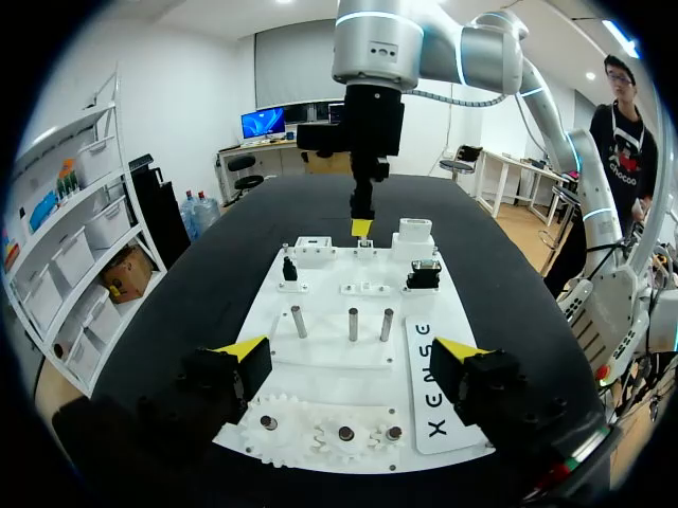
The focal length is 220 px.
depth of point (246, 155) relative to point (242, 181), how much more
Answer: It's 49.8 cm deeper.
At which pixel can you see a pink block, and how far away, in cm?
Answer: I don't see any pink block in this image.
Estimate how far from the lens the white gears at (328, 430) is.
Answer: It's 13.0 cm away.
